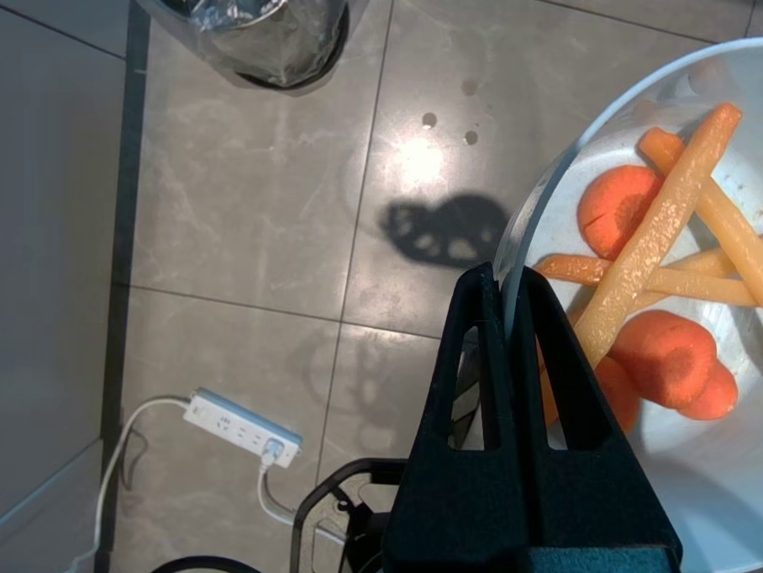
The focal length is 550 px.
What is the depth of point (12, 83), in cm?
57.3
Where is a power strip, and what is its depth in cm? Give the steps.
Pixel: (216, 415)
Endpoints: (190, 402), (297, 454)
Size in pixels = sqrt((297 - 190)**2 + (454 - 402)**2) = 119 px
Physical size ~ 21.0 cm
Depth = focal length * physical size / size in pixels = 550 * 21.0 / 119 = 97.1 cm
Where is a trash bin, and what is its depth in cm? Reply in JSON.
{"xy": [269, 39], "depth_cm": 64.6}
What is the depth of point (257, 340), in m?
0.978
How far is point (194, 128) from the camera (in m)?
0.897
